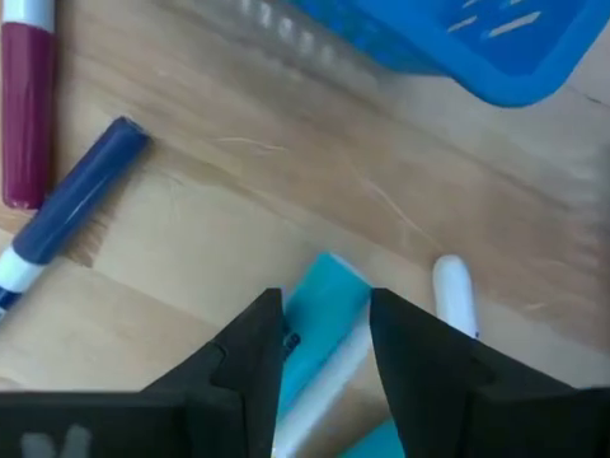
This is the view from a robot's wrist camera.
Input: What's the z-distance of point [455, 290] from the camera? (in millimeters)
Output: Roughly 125 millimeters from the viewpoint.
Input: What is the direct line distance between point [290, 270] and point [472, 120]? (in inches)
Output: About 2.7 inches apart.
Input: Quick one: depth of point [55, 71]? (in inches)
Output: Estimated at 4.4 inches.
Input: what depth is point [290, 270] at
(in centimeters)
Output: Estimated at 12.6 centimeters.
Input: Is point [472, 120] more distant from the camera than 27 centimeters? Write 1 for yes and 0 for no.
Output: 0
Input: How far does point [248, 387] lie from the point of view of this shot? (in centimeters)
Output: Point [248, 387] sits about 6.1 centimeters away.
